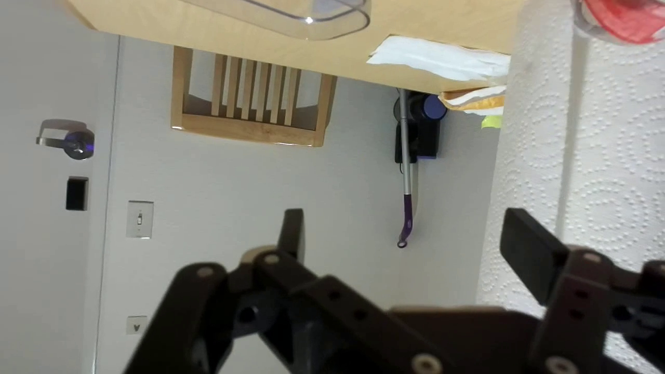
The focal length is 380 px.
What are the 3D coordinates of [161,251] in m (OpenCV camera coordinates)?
(-0.538, 0.195, 1.186)

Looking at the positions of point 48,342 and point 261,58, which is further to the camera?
point 48,342

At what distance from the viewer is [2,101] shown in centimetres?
111.4

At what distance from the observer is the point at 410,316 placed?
0.307 feet

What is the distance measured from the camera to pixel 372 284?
1.409 metres

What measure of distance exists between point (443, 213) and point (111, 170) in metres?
1.019

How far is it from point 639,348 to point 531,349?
0.066 meters

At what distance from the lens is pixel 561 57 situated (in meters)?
0.264

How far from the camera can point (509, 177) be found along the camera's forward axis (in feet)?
0.977

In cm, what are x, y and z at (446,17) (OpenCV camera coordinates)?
(10.1, -15.5, 34.7)

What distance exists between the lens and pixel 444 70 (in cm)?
51.1

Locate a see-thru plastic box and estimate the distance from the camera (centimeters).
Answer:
(333, 25), 25.0 centimeters

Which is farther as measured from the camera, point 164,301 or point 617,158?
point 617,158

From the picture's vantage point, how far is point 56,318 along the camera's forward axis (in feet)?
3.926

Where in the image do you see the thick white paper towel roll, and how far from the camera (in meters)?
(535, 145), 0.281 meters

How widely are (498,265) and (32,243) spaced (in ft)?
4.499

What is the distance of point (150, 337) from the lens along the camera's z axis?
84mm

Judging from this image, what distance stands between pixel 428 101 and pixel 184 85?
73.3cm
